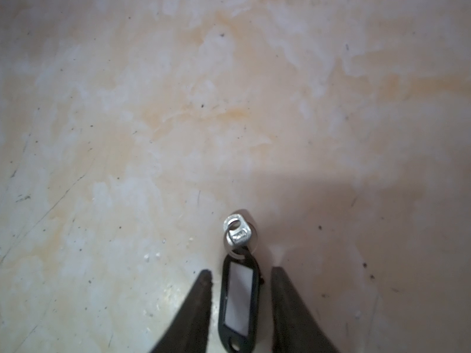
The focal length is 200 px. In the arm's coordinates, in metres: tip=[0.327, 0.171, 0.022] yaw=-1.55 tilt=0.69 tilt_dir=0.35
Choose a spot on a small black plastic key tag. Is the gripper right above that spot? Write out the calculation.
Small black plastic key tag: at (242, 280)
Going straight down, the gripper lands at: (242, 280)
Offset right in the picture ≈ 0.000 m
Offset up in the picture ≈ 0.000 m
Picture right, in the arm's axes = (cos(yaw), sin(yaw)) = (cos(-1.55), sin(-1.55)) = (0.021, -1.000)
Picture up, in the arm's axes = (-sin(yaw), cos(yaw)) = (1.000, 0.021)
Move = offset right × picture right + offset up × picture up = 0.000 × (0.021, -1.000) + 0.000 × (1.000, 0.021) = (0.000, 0.000) m
New position = tip + move = (0.327, 0.171) + (0.000, 0.000) = (0.327, 0.171) m
Length of the move = √(0.000² + 0.000²) = 0.000 m
Lined up (within 0.02 m)? 0.000 < 0.02, so yes
